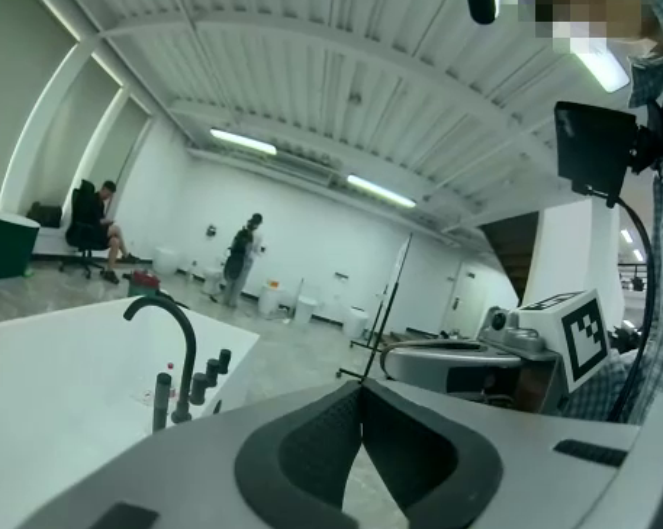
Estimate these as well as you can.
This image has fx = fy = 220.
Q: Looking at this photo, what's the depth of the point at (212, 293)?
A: about 3.75 m
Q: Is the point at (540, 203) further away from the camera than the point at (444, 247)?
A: no
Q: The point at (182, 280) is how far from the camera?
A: about 3.95 m
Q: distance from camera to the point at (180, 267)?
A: about 4.31 m
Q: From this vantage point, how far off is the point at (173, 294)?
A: about 3.09 m
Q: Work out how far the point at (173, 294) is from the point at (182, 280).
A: about 0.99 m
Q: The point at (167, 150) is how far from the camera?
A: about 3.50 m
